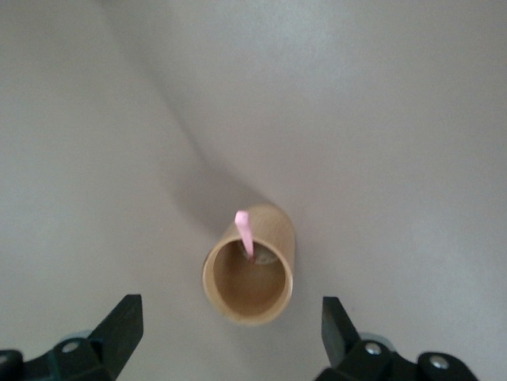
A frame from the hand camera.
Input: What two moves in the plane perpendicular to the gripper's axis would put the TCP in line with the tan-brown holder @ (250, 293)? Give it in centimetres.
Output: 0.7 centimetres to the right; 5.9 centimetres down
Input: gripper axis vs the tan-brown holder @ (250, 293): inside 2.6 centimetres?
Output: no
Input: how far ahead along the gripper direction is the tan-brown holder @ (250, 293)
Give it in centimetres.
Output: approximately 13.9 centimetres
